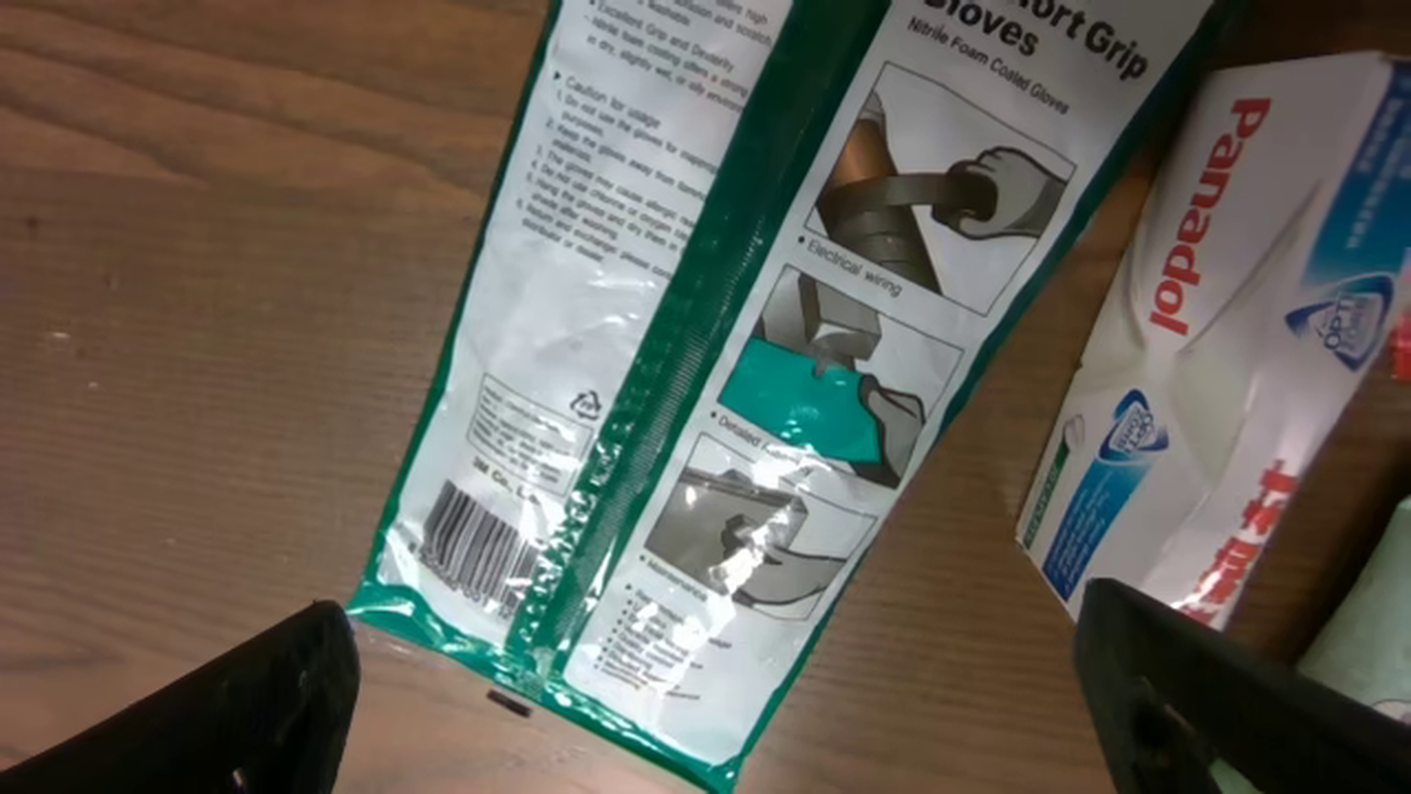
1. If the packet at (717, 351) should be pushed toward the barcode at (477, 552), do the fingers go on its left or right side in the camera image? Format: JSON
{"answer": "right"}
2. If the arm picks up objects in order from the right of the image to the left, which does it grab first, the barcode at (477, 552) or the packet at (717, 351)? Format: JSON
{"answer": "the packet"}
